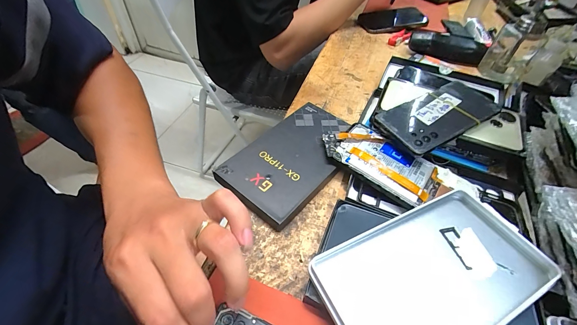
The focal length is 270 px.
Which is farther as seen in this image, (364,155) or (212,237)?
(364,155)

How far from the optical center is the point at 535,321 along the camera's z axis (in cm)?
20.1

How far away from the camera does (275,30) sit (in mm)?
516

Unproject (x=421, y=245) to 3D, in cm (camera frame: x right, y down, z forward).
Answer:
(11.9, 7.5, 24.6)

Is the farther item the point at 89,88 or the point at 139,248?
the point at 89,88

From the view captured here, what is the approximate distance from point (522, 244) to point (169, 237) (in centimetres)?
28.6

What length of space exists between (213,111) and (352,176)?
1.056 meters

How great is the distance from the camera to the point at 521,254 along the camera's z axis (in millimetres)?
233

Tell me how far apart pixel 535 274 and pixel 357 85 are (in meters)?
0.317

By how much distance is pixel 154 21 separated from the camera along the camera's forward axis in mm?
1481

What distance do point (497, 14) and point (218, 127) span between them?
41.03 inches

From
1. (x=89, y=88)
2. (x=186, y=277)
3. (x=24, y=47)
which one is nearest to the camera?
(x=186, y=277)

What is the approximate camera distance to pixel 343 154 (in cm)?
30.9

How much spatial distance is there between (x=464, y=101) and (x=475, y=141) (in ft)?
0.190

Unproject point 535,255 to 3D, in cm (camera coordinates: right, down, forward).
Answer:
(20.6, 7.8, 22.8)

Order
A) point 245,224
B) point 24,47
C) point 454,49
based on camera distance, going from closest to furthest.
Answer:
point 245,224
point 24,47
point 454,49

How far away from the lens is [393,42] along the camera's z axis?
0.534m

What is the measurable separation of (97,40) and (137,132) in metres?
0.125

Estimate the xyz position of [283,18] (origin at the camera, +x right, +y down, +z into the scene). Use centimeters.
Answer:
(-1.0, -27.4, 52.2)

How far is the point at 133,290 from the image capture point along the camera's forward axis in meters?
0.166

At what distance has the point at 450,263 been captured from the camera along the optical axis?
9.27 inches

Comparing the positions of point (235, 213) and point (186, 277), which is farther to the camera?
point (235, 213)

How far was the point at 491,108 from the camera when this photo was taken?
1.094 feet
